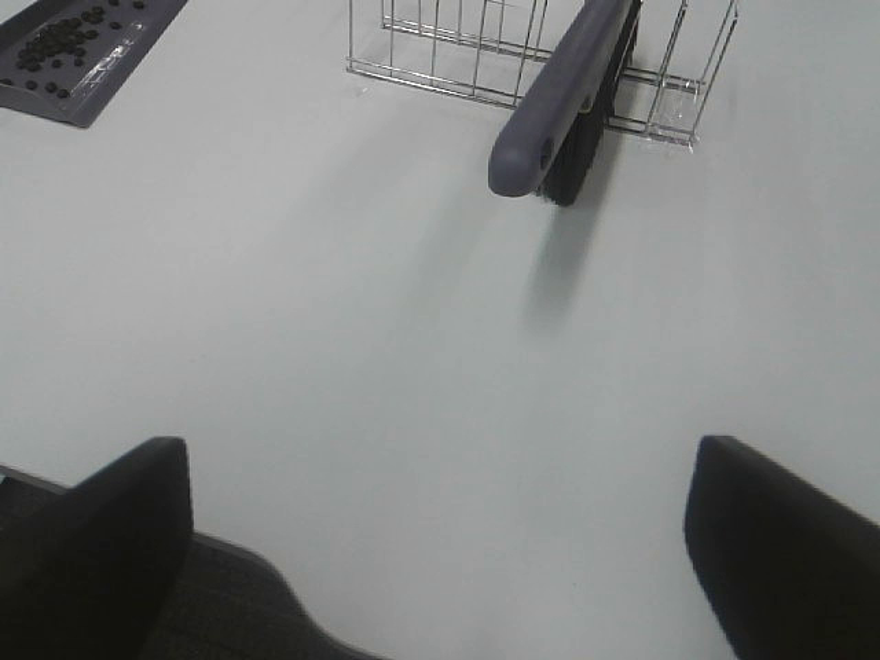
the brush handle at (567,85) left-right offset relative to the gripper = Right: 7.4 centimeters
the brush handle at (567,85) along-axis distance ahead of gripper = 28.4 centimeters
